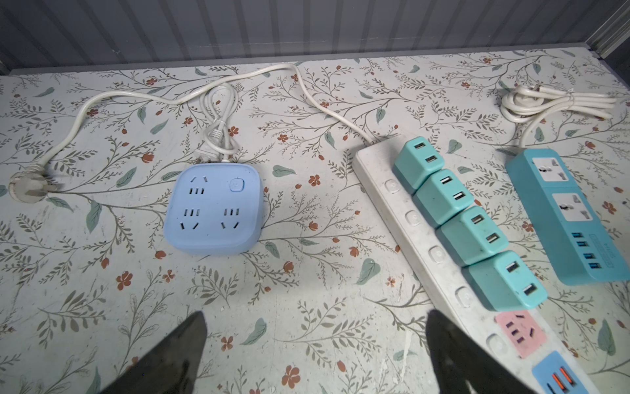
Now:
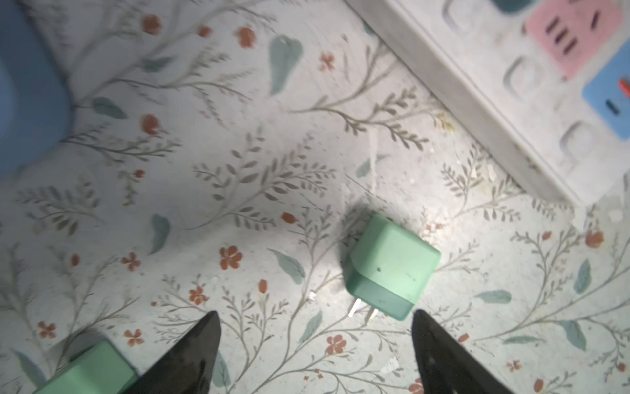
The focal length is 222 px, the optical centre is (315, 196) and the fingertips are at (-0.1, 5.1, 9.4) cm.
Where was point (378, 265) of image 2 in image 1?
out of view
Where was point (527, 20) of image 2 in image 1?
[496, 316]
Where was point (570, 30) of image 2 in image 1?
[519, 332]
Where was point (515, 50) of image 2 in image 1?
[491, 328]
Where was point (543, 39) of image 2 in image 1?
[505, 329]
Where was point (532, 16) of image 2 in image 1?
[498, 315]
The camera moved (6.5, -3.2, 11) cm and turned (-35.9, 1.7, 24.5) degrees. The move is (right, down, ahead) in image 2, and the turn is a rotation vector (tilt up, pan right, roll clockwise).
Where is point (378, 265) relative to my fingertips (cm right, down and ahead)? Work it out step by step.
Same point in image 1: out of view, so can't triangulate
Depth by eye ≈ 12.5 cm
Right of the camera ≈ 3.6 cm
Down from the camera ≈ 3.6 cm
From the fingertips = (right, down, depth) - fingertips = (3.6, 3.6, 12.5) - (-0.1, 5.1, 9.4) = (3.7, -1.5, 3.1) cm
Between the fingers? no
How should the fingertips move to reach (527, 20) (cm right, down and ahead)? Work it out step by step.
Same point in image 1: (496, 316)
Lens distortion: small, but non-square pixels can throw off triangulation
Depth by eye ≈ 10.2 cm
Right of the camera ≈ 9.8 cm
Down from the camera ≈ -7.6 cm
From the fingertips = (right, down, depth) - fingertips = (9.8, -7.6, 10.2) - (-0.1, 5.1, 9.4) = (9.9, -12.7, 0.8) cm
Between the fingers? no
